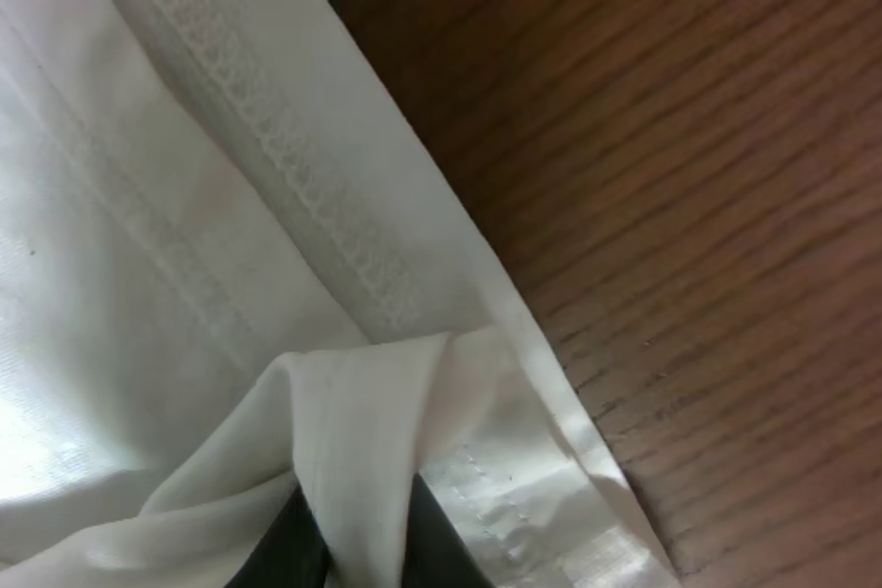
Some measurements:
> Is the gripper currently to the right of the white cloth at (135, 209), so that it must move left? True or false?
true
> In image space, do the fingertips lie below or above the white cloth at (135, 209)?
below
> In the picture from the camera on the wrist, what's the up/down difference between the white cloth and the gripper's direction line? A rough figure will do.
up: 50 mm
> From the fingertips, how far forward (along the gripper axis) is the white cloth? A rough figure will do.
8 mm
